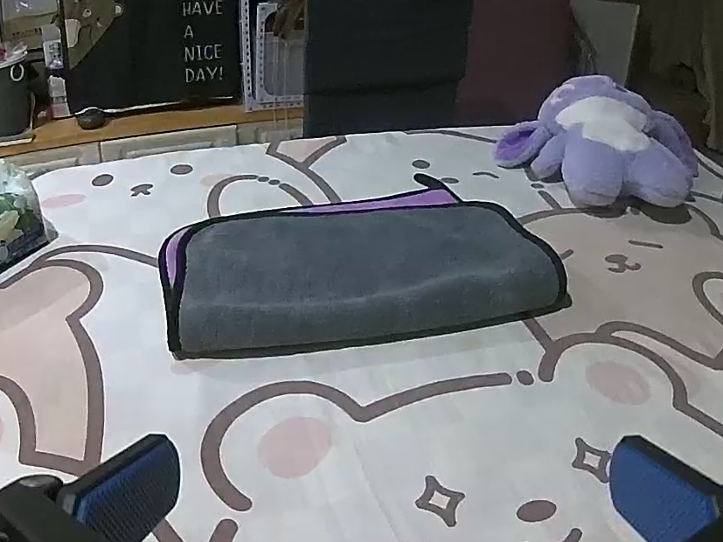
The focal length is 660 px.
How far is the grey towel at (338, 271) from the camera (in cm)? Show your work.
Physical span ~ 30.4 cm
Edge pixels: (164, 303), (537, 236)
Apparent span = sqrt((537 - 164)**2 + (303 - 236)**2) = 379 px
Depth = focal length * physical span / apparent span = 660 * 30.4 / 379 = 52.9 cm
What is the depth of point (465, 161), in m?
0.726
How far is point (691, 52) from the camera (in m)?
2.932
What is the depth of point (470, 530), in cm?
33.8
